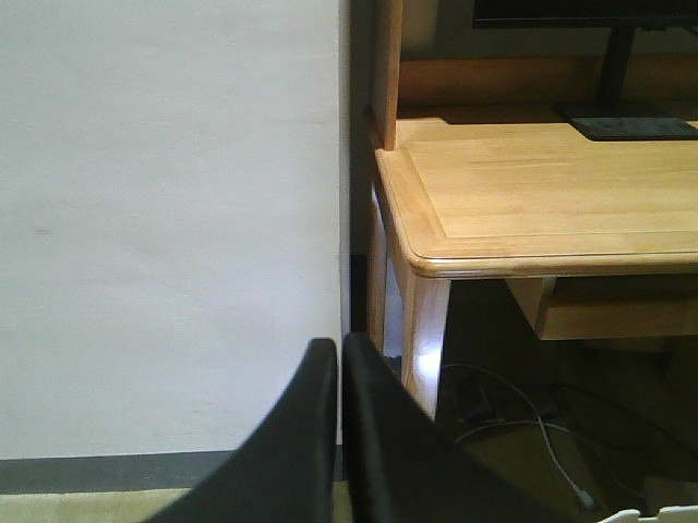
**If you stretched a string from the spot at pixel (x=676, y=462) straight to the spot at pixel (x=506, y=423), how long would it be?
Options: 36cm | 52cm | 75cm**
36cm

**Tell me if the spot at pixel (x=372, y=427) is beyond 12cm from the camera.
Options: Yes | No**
No

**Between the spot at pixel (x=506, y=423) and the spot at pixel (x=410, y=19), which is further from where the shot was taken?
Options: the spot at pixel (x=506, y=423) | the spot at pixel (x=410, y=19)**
the spot at pixel (x=506, y=423)

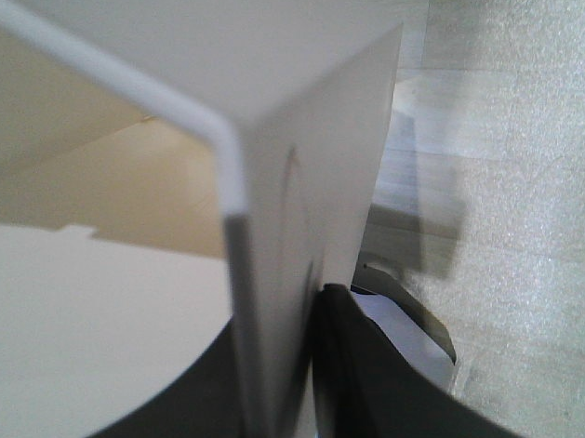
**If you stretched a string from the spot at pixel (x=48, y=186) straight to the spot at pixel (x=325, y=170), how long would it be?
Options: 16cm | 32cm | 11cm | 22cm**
32cm

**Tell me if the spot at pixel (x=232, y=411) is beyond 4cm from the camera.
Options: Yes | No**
Yes

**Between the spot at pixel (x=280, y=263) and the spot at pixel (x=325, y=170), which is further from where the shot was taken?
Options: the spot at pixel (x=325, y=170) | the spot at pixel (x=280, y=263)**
the spot at pixel (x=325, y=170)

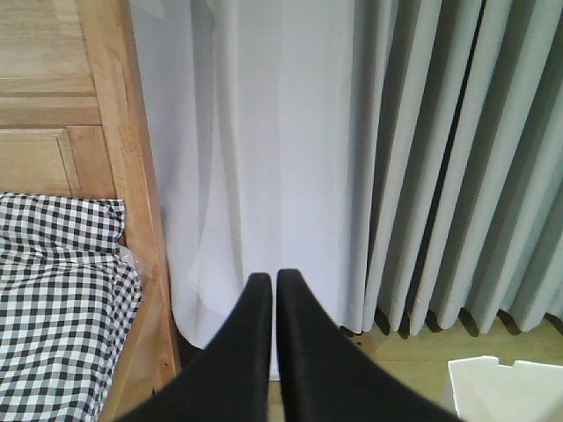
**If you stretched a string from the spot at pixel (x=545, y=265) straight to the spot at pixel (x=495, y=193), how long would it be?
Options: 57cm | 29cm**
29cm

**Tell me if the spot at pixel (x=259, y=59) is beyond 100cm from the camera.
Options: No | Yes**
No

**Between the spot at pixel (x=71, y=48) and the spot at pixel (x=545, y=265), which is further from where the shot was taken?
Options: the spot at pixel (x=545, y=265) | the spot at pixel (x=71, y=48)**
the spot at pixel (x=545, y=265)

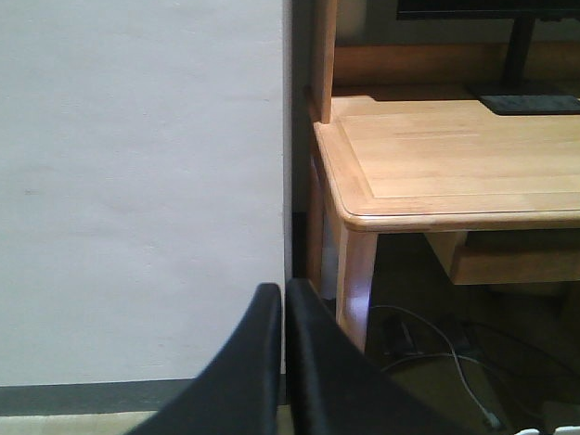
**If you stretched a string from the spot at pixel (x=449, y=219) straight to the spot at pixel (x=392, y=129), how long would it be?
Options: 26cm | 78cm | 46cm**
26cm

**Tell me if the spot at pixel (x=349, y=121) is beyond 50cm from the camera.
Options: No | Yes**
Yes

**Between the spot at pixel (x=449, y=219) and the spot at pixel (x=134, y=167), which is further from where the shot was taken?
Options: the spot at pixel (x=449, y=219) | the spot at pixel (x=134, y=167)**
the spot at pixel (x=134, y=167)

